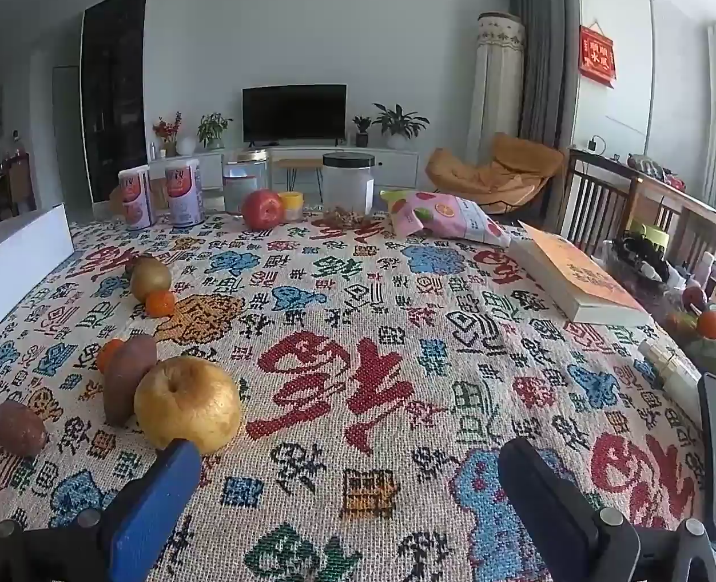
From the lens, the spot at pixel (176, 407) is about 17 cm away.
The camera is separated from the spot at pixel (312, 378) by 26 cm.
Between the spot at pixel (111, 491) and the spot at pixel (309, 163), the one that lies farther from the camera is the spot at pixel (309, 163).
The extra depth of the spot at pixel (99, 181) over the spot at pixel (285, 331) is 242 cm.
